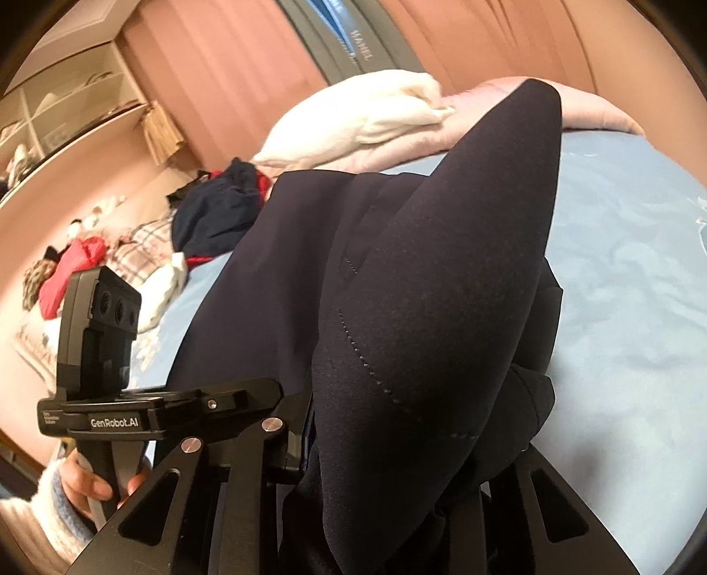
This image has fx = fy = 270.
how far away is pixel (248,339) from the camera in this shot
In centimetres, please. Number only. 16.9
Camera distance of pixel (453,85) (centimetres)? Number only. 82.9
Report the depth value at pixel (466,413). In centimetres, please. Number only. 5.0
